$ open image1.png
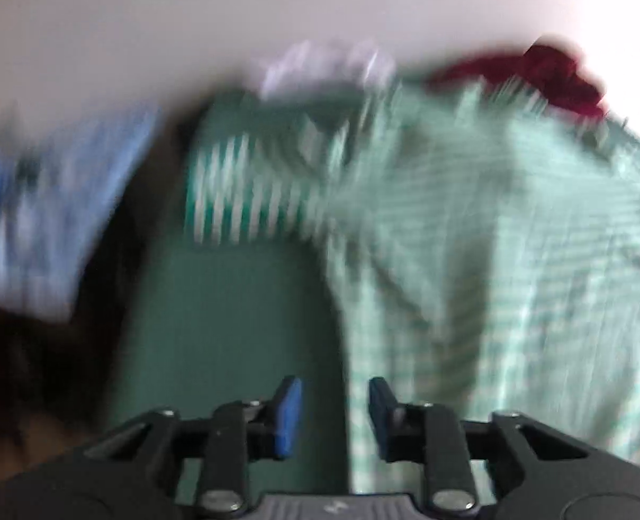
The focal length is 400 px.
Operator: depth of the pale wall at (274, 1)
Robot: 0.628 metres
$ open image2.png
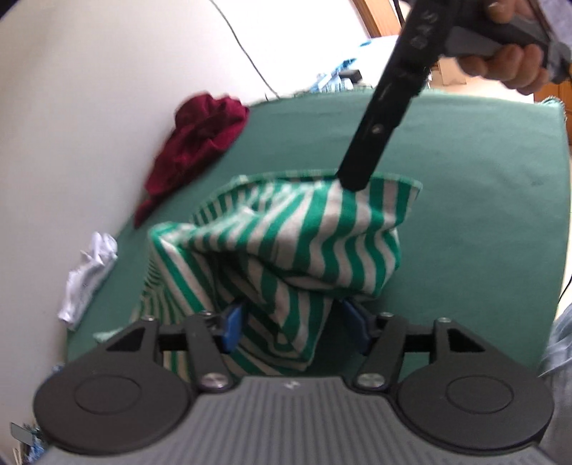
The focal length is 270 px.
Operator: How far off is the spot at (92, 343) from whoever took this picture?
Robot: 0.374 metres
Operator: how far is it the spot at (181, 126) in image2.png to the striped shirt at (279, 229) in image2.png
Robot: 0.602 metres
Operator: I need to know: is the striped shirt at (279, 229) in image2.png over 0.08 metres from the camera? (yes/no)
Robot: yes
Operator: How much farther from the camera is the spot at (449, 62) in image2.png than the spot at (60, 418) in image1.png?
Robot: 0.467 metres
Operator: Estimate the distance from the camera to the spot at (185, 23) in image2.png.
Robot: 0.546 metres
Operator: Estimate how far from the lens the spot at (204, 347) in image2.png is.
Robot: 0.076 metres
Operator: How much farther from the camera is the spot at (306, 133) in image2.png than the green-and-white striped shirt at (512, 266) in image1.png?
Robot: 0.066 metres
